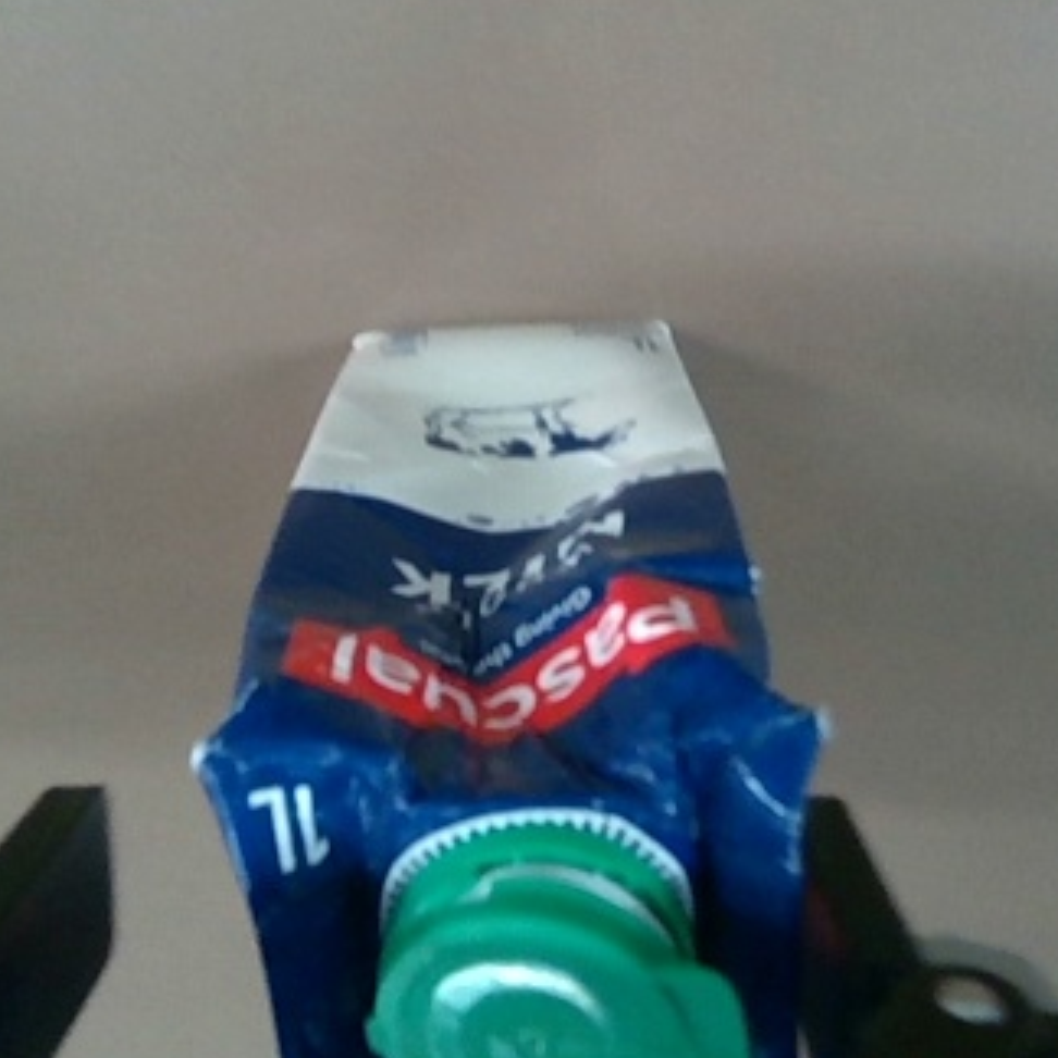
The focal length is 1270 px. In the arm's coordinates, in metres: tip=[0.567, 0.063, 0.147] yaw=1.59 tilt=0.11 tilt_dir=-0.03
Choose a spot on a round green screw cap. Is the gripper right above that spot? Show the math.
Round green screw cap: pixel (540, 987)
Where the gripper would land: (457, 837)
Offset right in the image ≈ 0.010 m
Offset up in the image ≈ 0.017 m (as if seen from straight overhead; perspective puts the point's pixel below the landing spot)
Image right, in the arm's axes = (cos(yaw), sin(yaw)) = (cos(1.59), sin(1.59)) = (-0.019, 1.000)
Image up, in the arm's axes = (-sin(yaw), cos(yaw)) = (-1.000, -0.019)
Move = offset right × image right + offset up × image up = 0.010 × (-0.019, 1.000) + 0.017 × (-1.000, -0.019) = (-0.017, 0.010) m
Target = tip + move = (0.567, 0.063) + (-0.017, 0.010) = (0.550, 0.073) m
Length of the move = √((-0.017)² + 0.010²) = 0.01972 m
Lined up (within 0.02 m)? 0.01972 < 0.02, so yes
